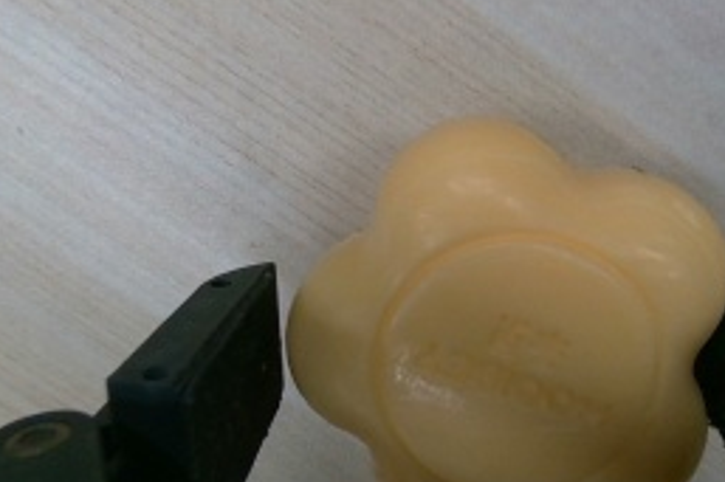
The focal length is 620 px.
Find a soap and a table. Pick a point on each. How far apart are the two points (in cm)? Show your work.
Soap: pixel (509, 336), depth ≈ 7.1 cm
Table: pixel (46, 97), depth ≈ 11.2 cm
Gap in the image plane ≈ 8.9 cm
Depth gap = 11.2 - 7.1 = 4.1 cm
Total distance = sqrt(gap in the image plane^2 + depth gap^2) = sqrt(8.9^2 + 4.1^2) = 9.8 cm
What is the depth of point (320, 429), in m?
0.125
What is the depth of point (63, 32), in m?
0.109
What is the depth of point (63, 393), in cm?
12.5
